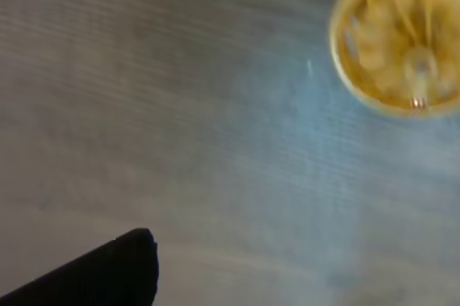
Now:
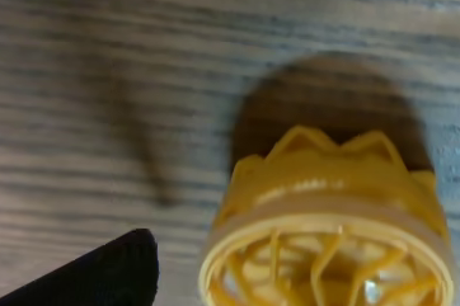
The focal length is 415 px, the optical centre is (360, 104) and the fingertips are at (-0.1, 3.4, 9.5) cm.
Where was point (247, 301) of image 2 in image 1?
[358, 59]
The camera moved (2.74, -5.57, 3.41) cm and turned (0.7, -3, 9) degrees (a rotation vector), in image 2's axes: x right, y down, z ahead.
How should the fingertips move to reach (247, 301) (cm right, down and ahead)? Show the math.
In image 1: (358, 59)
Lens distortion: small
Without the rotation = (358, 59) rotated by (-0.7, 3, -9) degrees = (373, 63)
Shift in y = 63 - 301 = -238 px
Pixels from centre = 63 - 104 = -41 px
Depth = (focal length * move down - pixels from centre * move ahead) / shift = (415 * (-5.57) - (-41) * 3.41) / (-238) = (-2311.55 - (-139.81)) / (-238) = -2171.74 / (-238) = 9.1 cm
Right of the camera = (x - centre x) * depth / focal length = (247 - 360) * 9.1 / 415 = -2.5 cm
Down from the camera = (y - centre y) * depth / focal length = (301 - 104) * 9.1 / 415 = 4.3 cm
Offset = (right, down, depth) - fingertips = (-2.5, 4.3, 9.1) - (-0.1, 3.4, 9.5) = (-2.4, 0.9, -0.4) cm
Is that point where the fingertips would close? maybe
